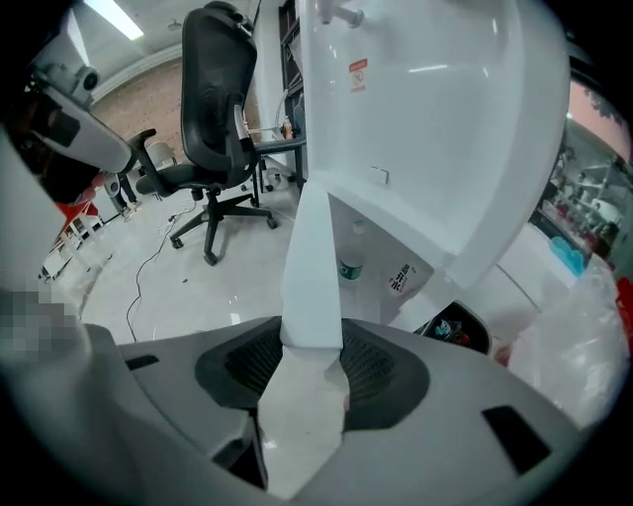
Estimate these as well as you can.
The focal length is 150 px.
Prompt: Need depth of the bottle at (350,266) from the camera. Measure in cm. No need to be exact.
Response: It's roughly 37 centimetres from the lens.

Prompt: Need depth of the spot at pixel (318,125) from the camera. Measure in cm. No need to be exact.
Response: It's roughly 20 centimetres from the lens.

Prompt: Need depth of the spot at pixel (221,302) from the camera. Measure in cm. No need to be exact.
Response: It's roughly 51 centimetres from the lens.

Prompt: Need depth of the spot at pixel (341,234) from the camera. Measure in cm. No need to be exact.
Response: It's roughly 37 centimetres from the lens.

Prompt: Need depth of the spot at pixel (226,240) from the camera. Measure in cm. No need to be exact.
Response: It's roughly 78 centimetres from the lens.

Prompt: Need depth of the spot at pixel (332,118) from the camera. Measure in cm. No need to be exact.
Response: It's roughly 18 centimetres from the lens.

